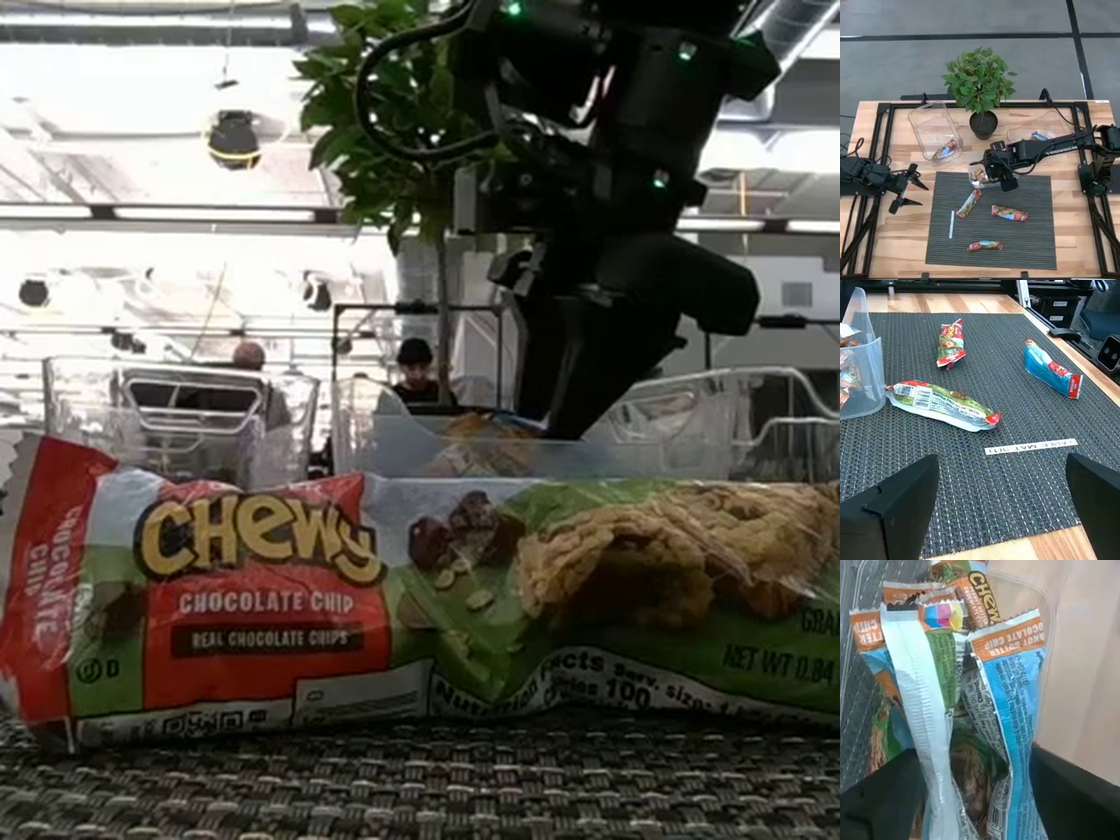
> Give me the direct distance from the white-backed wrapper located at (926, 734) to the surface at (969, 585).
Approx. 8 centimetres.
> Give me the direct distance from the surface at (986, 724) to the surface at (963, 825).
Approx. 4 centimetres.
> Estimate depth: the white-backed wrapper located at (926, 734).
Approx. 10 centimetres.
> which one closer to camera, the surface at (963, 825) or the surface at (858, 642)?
The surface at (858, 642).
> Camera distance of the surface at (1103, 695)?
Approx. 22 centimetres.
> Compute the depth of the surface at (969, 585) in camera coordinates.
Approx. 14 centimetres.
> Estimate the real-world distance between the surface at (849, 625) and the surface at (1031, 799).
Approx. 12 centimetres.
